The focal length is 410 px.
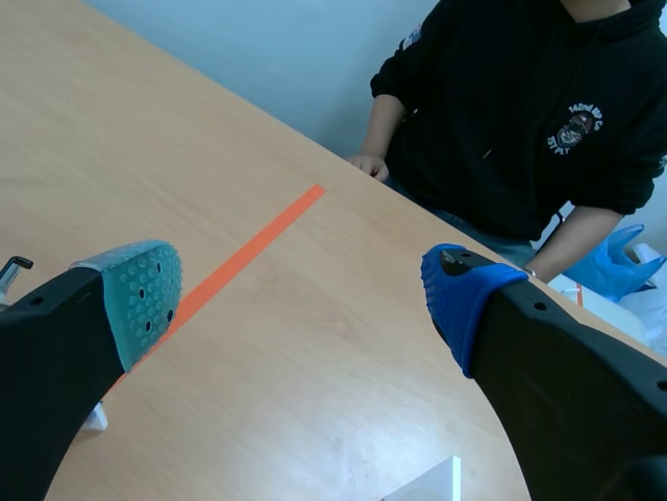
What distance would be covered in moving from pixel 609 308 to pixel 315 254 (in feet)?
5.128

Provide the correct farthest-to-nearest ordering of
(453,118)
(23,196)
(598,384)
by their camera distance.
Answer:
(453,118) > (23,196) > (598,384)

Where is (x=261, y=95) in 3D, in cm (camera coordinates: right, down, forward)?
(-20.9, -40.3, 107.5)

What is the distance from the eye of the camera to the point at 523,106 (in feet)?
2.339

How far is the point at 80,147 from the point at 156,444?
37.0 centimetres

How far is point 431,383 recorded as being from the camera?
436 millimetres

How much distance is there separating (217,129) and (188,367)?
0.376m

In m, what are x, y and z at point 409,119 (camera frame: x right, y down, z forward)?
(0.149, -0.279, 0.885)

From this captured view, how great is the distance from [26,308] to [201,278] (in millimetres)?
356

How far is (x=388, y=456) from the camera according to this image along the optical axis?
369 millimetres

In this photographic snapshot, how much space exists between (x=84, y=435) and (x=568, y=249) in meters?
0.807

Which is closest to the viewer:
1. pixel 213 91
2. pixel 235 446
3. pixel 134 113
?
pixel 235 446

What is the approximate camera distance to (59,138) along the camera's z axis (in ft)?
1.609

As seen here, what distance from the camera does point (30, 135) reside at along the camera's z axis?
0.479 metres

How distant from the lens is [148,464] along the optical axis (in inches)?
11.96

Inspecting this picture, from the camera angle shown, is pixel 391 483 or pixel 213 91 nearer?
pixel 391 483

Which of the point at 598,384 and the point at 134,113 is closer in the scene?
the point at 598,384

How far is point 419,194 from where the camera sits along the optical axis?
87.1 centimetres

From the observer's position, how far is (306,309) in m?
0.446

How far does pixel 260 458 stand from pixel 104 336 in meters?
0.278

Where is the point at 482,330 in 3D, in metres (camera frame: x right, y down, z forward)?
(0.035, 0.020, 0.100)

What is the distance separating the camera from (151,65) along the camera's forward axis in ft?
2.176
